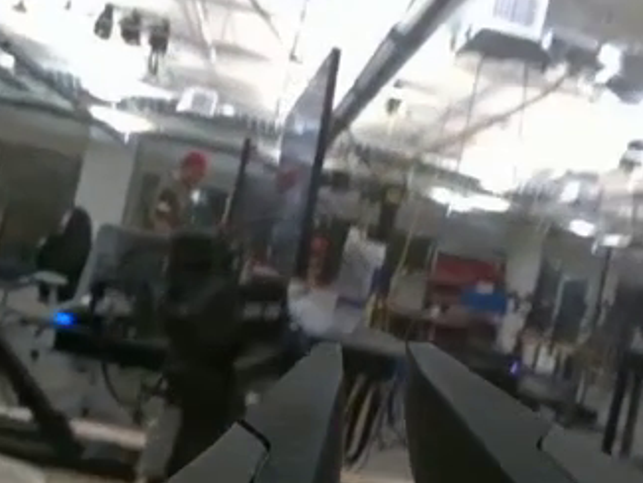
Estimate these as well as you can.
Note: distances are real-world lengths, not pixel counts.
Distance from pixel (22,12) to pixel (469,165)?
10.1 feet
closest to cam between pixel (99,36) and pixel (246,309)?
pixel (246,309)
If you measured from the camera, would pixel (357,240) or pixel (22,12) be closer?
pixel (357,240)
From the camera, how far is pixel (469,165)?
14.4 feet
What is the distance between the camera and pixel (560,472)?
0.2 feet
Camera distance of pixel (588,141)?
14.4 feet
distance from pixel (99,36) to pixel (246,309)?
13.3 feet
